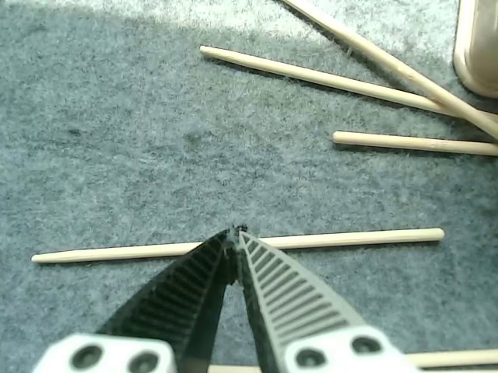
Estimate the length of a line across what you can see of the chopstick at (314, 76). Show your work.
Real size ≈ 12.5 cm
Opposite edges: (200, 49), (448, 108)
Size in pixels = √((448 − 200)² + (108 − 49)²) = 255 px
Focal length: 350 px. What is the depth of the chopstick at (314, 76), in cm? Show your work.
Depth = focal length × real size ÷ size in pixels = 350 × 12.5 ÷ 255 = 17.2 cm
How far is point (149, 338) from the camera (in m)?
0.08
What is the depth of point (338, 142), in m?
0.17
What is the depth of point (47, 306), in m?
0.17
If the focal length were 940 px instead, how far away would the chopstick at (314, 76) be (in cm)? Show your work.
Depth = focal length × real size ÷ size in pixels = 940 × 12.5 ÷ 255 = 46.1 cm
